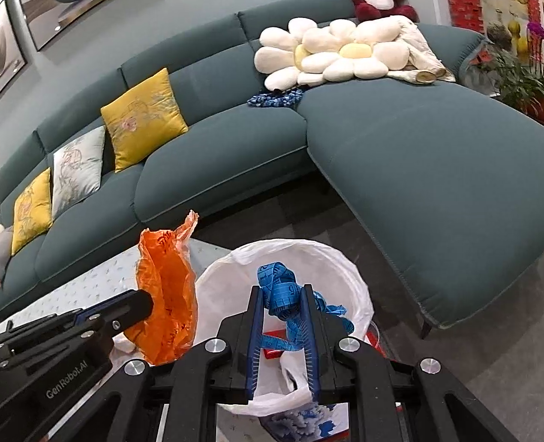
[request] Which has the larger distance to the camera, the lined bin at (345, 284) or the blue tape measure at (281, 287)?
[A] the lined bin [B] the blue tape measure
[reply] A
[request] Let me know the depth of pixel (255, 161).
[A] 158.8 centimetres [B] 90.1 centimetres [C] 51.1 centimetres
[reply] B
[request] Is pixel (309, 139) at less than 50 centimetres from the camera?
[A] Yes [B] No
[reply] B
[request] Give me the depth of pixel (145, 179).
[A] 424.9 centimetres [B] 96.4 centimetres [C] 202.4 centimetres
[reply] B
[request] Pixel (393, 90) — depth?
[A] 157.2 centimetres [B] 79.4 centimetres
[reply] B
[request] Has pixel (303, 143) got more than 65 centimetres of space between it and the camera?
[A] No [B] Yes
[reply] B
